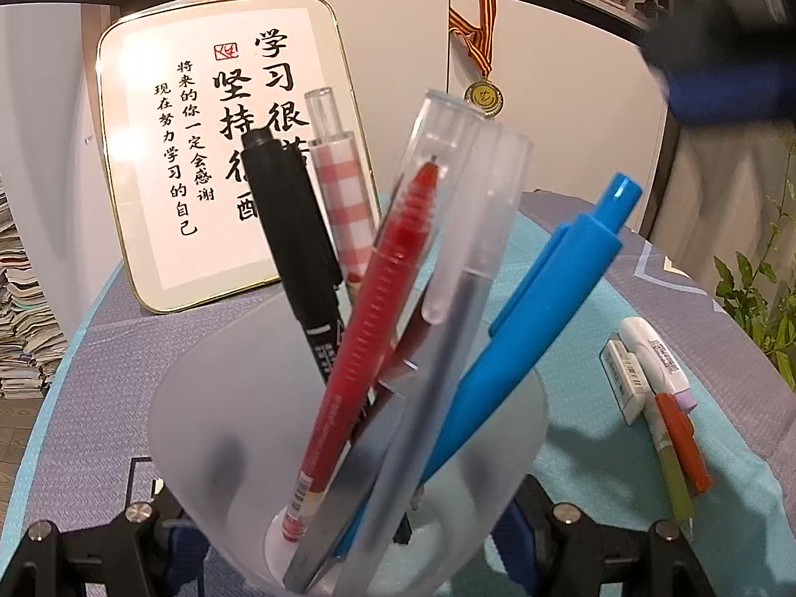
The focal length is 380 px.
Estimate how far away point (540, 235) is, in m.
0.332
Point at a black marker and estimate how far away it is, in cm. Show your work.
Position in the image: (295, 228)
Opposite edges: (274, 260), (331, 242)
Size in pixels = √((331 - 274)² + (260 - 242)²) = 60 px
Physical size ≈ 1.2 cm
Depth = focal length · physical size / size in pixels = 380 · 1.2 / 60 = 7.6 cm
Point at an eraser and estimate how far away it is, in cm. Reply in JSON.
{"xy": [624, 379], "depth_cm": 17.2}
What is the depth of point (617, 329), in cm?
22.4
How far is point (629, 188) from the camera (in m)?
0.047
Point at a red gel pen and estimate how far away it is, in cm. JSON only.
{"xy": [368, 332], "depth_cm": 6.6}
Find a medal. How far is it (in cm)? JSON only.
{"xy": [485, 96], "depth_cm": 47.9}
